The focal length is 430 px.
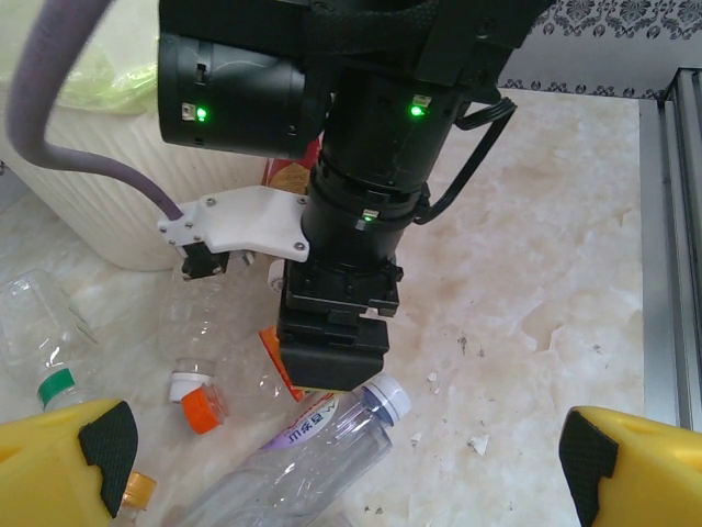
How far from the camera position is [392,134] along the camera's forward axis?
17.9 centimetres

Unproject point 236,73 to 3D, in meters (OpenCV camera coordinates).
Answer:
(-0.039, -0.071, 0.157)

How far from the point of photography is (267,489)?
0.957ft

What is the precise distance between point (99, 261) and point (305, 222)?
0.33 m

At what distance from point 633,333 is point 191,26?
0.36 m

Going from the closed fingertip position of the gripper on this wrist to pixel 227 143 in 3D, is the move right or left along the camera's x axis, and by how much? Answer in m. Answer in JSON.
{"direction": "left", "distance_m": 0.048}

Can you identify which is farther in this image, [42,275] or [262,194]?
[42,275]

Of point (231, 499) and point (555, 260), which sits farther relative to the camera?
point (555, 260)

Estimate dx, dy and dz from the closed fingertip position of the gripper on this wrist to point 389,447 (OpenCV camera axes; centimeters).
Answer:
(3.1, 9.0, 20.3)

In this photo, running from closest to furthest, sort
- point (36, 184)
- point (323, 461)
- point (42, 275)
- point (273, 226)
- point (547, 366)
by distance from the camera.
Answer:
point (273, 226)
point (323, 461)
point (547, 366)
point (36, 184)
point (42, 275)

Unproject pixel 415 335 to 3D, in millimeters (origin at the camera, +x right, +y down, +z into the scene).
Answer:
(59, 56, 356)

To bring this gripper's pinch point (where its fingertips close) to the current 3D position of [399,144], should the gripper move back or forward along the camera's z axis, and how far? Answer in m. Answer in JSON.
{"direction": "forward", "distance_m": 0.089}

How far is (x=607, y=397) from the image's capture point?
30.5cm

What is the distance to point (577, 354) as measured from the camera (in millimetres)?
328

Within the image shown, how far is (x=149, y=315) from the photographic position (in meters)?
0.41

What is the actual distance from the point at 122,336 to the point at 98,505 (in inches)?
13.76

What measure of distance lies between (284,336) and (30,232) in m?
0.44

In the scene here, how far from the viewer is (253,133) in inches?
6.72

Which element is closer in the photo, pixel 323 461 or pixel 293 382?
pixel 293 382

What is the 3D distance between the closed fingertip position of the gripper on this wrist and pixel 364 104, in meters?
0.13

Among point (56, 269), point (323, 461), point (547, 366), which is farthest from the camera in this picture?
point (56, 269)

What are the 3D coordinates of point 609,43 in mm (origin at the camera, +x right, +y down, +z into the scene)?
(341, -287, 548)

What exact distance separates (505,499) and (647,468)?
242 mm

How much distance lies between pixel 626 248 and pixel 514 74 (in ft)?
1.17

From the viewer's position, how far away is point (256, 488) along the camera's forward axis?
0.29 metres

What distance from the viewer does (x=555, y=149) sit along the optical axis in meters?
0.48

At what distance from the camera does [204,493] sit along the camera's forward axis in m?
0.30
